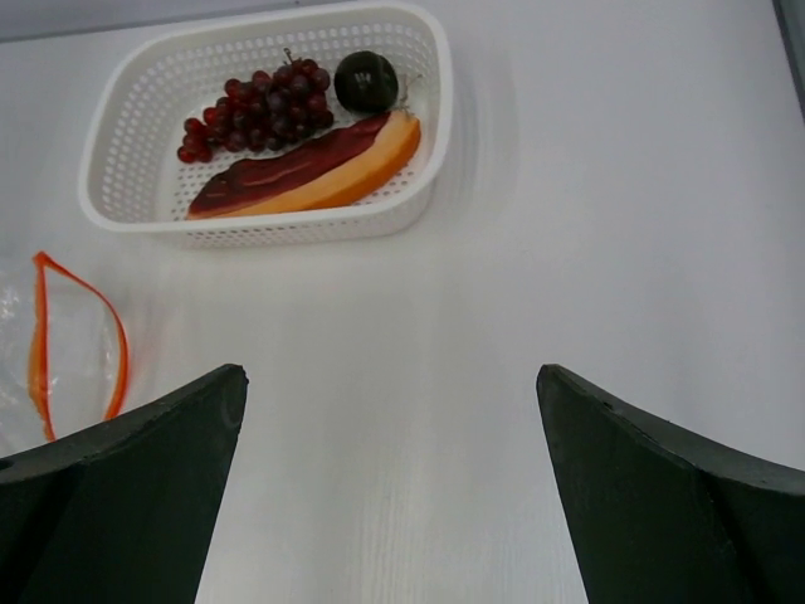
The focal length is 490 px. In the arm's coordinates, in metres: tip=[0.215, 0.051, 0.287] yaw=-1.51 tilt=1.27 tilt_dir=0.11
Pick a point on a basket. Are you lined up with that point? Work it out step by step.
Basket: at (253, 227)
Where the gripper would land if it went straight down: (453, 460)
Gap right in the image ≈ -0.153 m
Gap up in the image ≈ 0.183 m
Image right, in the arm's axes = (cos(yaw), sin(yaw)) = (cos(-1.51), sin(-1.51)) = (0.061, -0.998)
Image up, in the arm's axes = (-sin(yaw), cos(yaw)) = (0.998, 0.061)
Move = gap right × image right + gap up × image up = -0.153 × (0.061, -0.998) + 0.183 × (0.998, 0.061) = (0.173, 0.164) m
Target = tip + move = (0.215, 0.051) + (0.173, 0.164) = (0.388, 0.215) m
Distance to move = √(0.173² + 0.164²) = 0.238 m
Lined up (within 0.02 m)? 0.238 ≥ 0.02, so no
